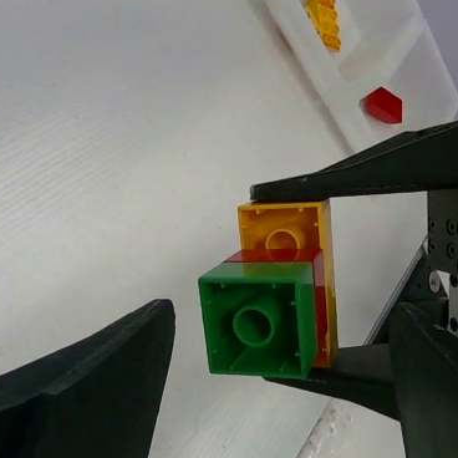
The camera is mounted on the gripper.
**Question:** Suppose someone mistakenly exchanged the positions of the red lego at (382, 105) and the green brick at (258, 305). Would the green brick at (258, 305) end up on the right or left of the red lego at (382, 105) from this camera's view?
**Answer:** right

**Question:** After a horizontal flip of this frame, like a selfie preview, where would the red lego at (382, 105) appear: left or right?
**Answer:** left

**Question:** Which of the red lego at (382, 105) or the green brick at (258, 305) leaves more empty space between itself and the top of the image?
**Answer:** the green brick

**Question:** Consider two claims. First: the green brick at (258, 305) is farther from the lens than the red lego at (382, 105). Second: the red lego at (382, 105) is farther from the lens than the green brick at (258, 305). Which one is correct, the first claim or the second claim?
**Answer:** the second claim

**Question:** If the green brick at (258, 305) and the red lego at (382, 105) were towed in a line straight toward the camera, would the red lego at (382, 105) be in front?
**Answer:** no

